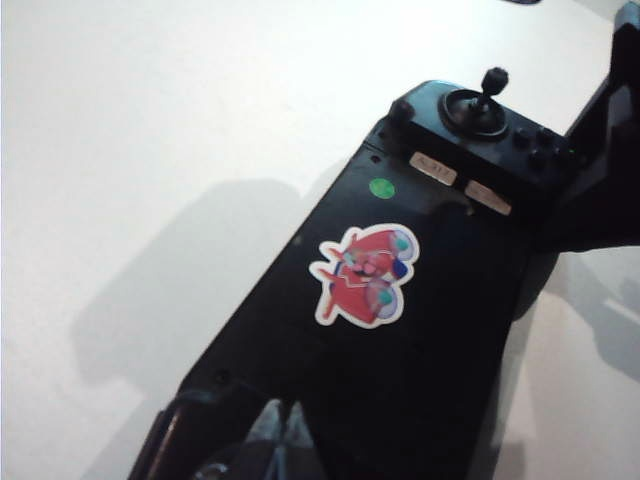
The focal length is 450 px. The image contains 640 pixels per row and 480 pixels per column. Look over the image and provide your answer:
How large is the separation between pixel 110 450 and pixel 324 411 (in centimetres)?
6.7

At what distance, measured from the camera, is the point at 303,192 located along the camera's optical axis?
0.20 metres

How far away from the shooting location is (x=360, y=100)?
24.3cm

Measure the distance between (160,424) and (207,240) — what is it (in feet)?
0.28

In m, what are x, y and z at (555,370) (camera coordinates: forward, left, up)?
(0.188, -0.094, -0.053)

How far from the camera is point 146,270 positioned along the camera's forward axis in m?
0.16

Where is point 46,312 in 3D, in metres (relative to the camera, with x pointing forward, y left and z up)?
(0.148, 0.091, -0.023)

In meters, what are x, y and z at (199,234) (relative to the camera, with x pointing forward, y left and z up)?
(0.177, 0.050, 0.003)

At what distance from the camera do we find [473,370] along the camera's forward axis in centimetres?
13.6

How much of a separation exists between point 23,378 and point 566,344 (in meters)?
0.20

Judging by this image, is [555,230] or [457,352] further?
[555,230]

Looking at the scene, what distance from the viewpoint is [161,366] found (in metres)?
0.15

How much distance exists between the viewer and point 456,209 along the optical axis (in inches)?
6.74

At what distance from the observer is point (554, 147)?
0.19 m

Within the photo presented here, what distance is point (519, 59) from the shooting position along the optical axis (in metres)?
0.31

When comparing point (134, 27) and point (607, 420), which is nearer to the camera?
point (607, 420)

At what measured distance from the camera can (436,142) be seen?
181 millimetres

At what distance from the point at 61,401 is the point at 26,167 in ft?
0.29

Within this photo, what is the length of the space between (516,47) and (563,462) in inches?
10.39

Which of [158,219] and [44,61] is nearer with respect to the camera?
[158,219]

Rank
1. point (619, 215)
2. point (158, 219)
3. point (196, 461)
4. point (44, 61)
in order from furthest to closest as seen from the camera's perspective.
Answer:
point (44, 61), point (158, 219), point (619, 215), point (196, 461)

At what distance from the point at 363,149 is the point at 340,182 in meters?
0.02

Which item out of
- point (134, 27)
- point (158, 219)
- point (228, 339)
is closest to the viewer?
point (228, 339)
